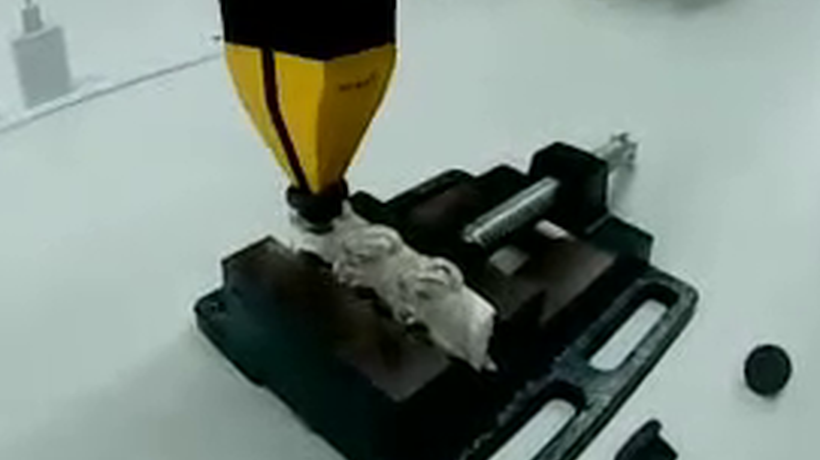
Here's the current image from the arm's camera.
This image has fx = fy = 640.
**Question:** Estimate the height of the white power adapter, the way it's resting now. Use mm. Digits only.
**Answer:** 62

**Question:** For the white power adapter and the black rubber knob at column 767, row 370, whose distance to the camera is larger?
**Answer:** white power adapter

